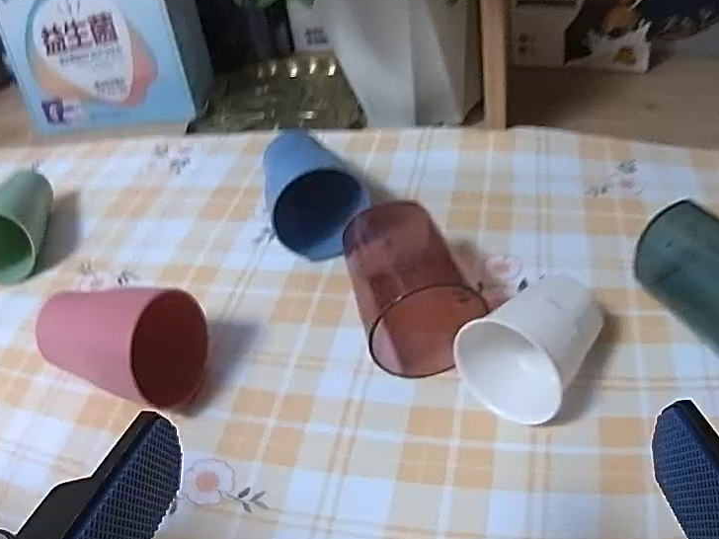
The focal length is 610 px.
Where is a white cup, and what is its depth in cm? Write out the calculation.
Position in the image: (506, 366)
Edges: (488, 407), (558, 276)
Size in the image = √((558 − 488)² + (407 − 276)²) = 149 px
Actual size ≈ 8.3 cm
Distance from the camera = focal length × actual size / size in the image = 610 × 8.3 / 149 = 34.0 cm
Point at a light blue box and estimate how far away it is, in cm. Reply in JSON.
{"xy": [100, 28], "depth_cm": 62.5}
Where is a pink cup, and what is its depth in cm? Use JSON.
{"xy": [137, 345], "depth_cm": 33.3}
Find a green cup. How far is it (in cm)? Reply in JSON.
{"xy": [1, 242], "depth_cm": 46.1}
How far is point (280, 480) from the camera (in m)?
0.308
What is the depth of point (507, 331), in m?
0.326
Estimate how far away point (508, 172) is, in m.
0.509
